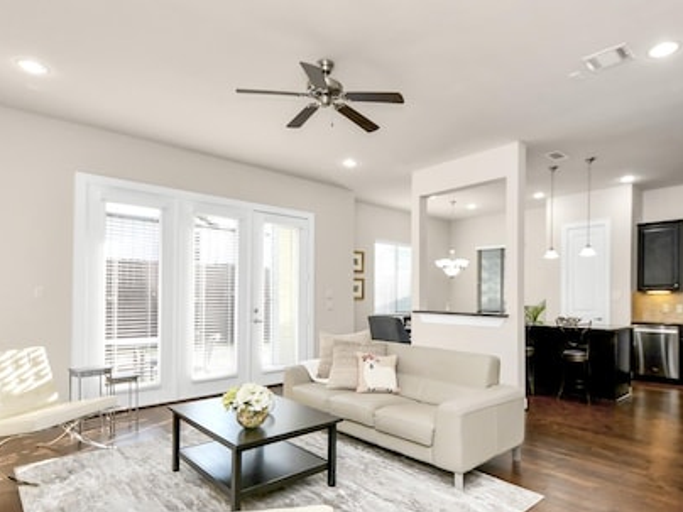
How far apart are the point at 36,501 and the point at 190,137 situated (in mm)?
3586

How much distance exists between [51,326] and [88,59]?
2530mm

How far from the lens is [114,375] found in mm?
4971

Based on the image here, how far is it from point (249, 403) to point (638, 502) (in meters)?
2.44

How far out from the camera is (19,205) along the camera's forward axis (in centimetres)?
459

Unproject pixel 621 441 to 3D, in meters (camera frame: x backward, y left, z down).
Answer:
(-3.36, -2.39, 1.59)

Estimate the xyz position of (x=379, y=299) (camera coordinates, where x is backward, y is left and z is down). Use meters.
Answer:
(-8.11, -0.76, 0.84)

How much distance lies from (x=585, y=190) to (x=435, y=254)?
3.49 m

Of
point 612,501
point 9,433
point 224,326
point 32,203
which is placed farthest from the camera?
point 224,326

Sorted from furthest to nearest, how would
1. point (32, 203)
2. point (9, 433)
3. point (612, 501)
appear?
1. point (32, 203)
2. point (9, 433)
3. point (612, 501)

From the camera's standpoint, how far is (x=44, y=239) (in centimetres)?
469

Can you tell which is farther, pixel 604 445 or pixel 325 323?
pixel 325 323

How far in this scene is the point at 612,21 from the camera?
2.61m

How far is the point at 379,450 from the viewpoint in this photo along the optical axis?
11.1 feet

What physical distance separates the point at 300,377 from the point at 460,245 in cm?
608

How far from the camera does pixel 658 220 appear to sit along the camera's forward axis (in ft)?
20.5

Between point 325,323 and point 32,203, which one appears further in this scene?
point 325,323

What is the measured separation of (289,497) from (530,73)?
3.38m

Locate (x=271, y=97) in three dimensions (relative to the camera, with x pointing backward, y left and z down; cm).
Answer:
(-395, 54, -130)

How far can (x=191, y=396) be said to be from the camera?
5.40 m

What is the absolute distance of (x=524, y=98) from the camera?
12.1ft

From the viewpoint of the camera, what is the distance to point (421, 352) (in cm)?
377

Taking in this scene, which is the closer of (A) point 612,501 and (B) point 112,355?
(A) point 612,501
